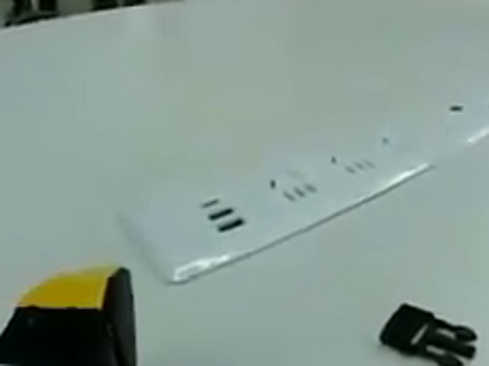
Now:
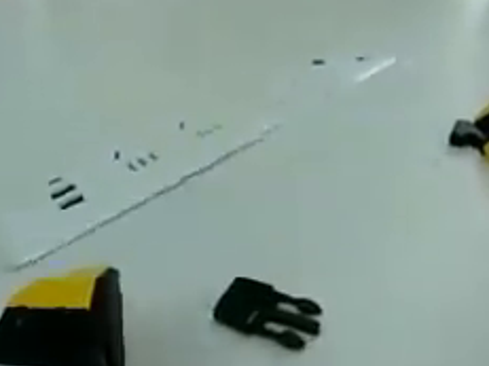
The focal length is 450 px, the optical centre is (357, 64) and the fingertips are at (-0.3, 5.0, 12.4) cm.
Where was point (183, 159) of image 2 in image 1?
[339, 192]
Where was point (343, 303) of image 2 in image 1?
out of view
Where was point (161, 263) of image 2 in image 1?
[327, 287]
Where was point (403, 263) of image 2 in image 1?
out of view
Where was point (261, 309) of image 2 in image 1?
[423, 334]
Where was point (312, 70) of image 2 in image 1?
[447, 115]
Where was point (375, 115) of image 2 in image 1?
out of view
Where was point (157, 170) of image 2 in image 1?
[316, 201]
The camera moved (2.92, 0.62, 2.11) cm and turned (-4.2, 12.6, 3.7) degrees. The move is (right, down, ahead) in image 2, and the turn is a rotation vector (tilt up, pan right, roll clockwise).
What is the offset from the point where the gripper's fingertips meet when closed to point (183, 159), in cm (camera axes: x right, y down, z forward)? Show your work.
In image 1: (339, 192)
Lens distortion: too large to triangulate
Estimated depth ≈ 21.1 cm
Right of the camera ≈ -8.8 cm
Down from the camera ≈ 4.8 cm
From the fingertips = (right, down, depth) − fingertips = (-8.8, 4.8, 21.1) − (-0.3, 5.0, 12.4) = (-8.5, -0.2, 8.7) cm
Between the fingers? no
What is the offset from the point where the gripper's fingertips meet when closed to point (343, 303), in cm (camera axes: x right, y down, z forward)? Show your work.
In image 1: out of view, so can't triangulate
Estimated depth ≈ 13.9 cm
Right of the camera ≈ -0.5 cm
Down from the camera ≈ 8.2 cm
From the fingertips = (right, down, depth) − fingertips = (-0.5, 8.2, 13.9) − (-0.3, 5.0, 12.4) = (-0.2, 3.2, 1.5) cm
Between the fingers? no
